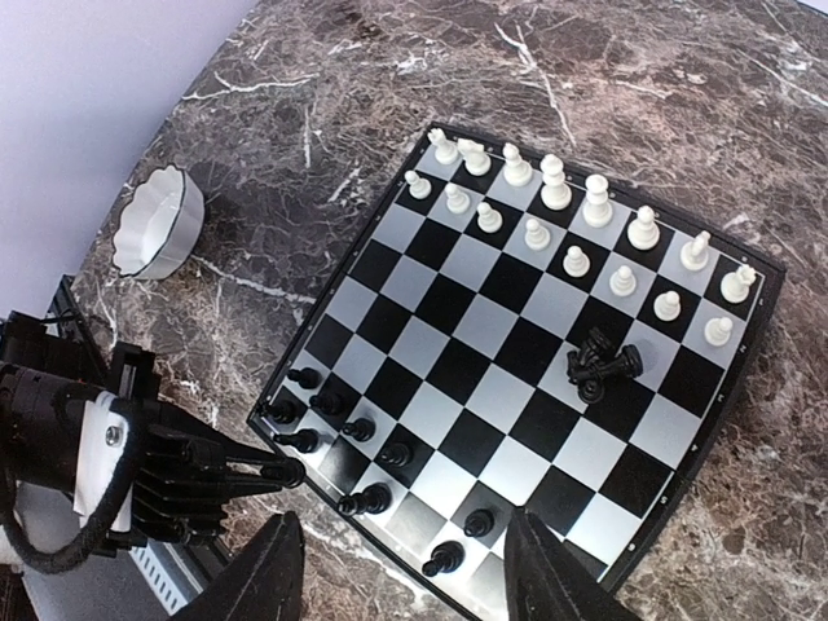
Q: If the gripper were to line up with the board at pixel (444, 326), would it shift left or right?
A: right
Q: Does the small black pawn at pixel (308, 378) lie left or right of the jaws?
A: left
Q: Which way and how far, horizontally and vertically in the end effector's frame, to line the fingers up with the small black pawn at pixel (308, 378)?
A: left: 67 millimetres, down: 87 millimetres
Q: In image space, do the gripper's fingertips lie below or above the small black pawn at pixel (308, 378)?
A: below
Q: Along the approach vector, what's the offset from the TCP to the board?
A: around 188 millimetres
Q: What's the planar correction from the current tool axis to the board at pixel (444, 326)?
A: right: 26 millimetres, down: 43 millimetres
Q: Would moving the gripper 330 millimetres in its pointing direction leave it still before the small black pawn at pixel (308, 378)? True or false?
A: false
